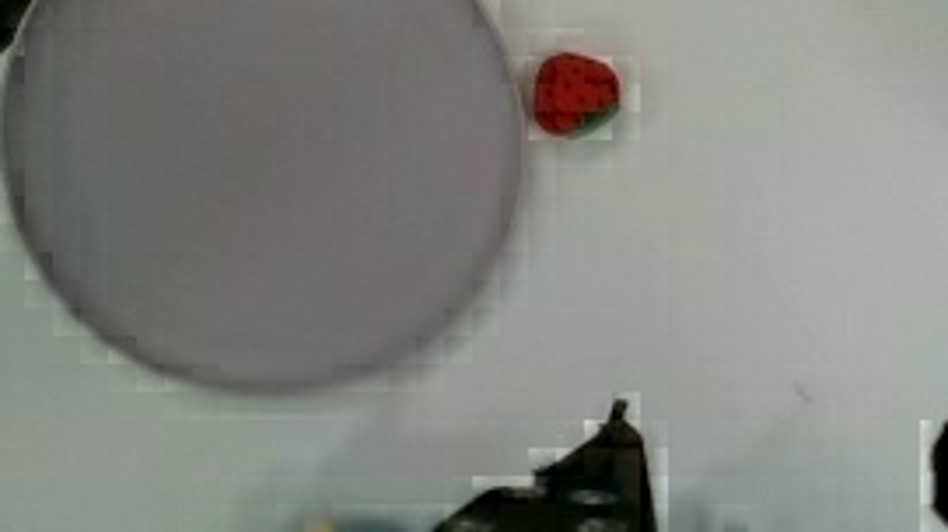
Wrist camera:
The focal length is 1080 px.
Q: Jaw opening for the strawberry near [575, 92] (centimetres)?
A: Roughly 4.3 centimetres.
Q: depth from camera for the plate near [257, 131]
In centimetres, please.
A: Roughly 52.0 centimetres.
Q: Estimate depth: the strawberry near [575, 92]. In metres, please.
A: Roughly 0.536 metres.
